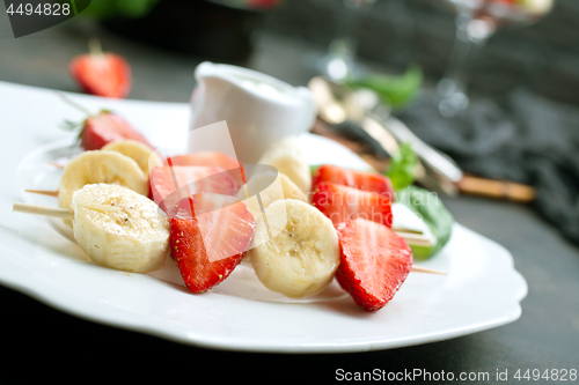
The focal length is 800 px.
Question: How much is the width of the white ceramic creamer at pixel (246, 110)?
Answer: 0.052 m

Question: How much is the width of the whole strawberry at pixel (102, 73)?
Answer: 0.025 m

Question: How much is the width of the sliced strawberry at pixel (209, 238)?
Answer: 0.032 m

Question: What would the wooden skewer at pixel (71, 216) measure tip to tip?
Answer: 0.131 m

